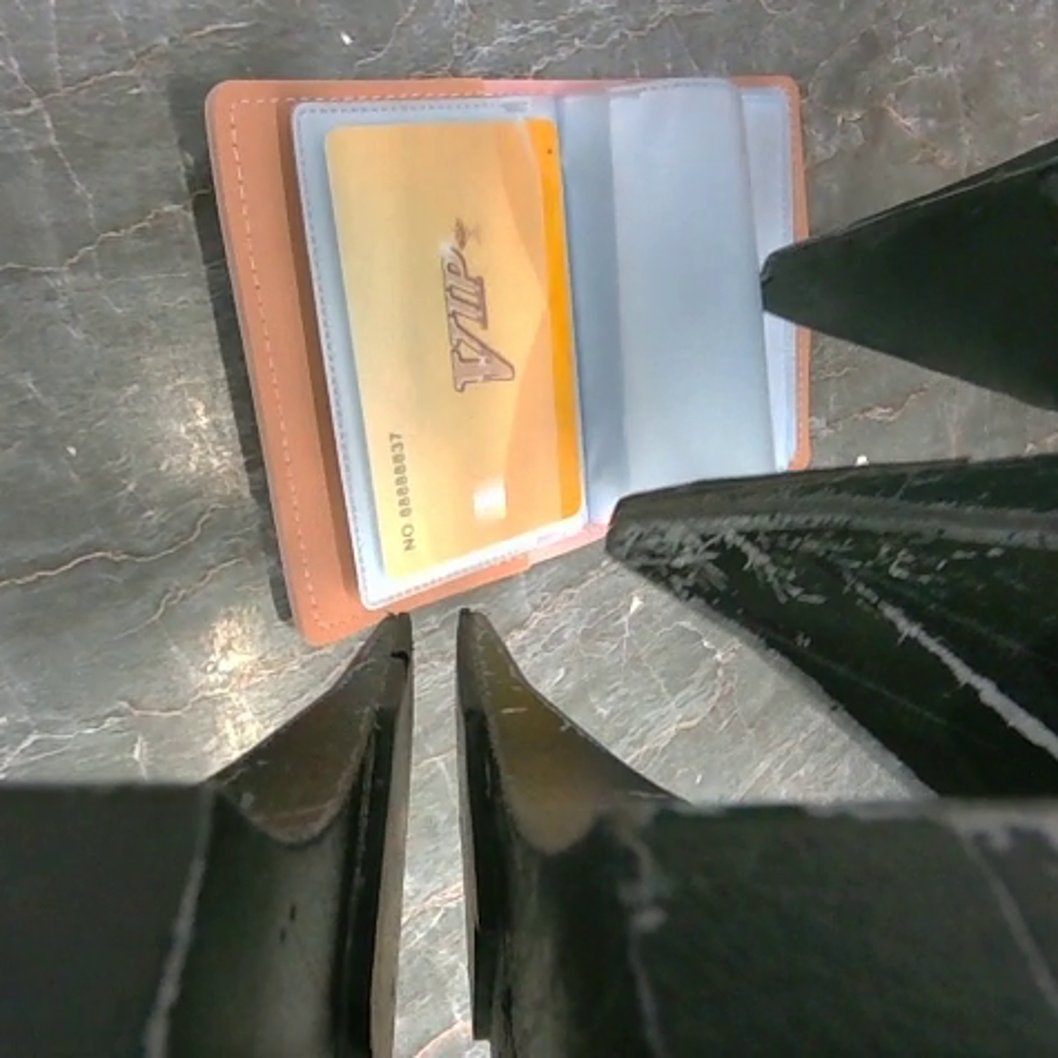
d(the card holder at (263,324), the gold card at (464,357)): 4.2 centimetres
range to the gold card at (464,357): 17.7 centimetres
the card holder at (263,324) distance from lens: 15.8 centimetres
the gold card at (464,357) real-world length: 8.6 centimetres
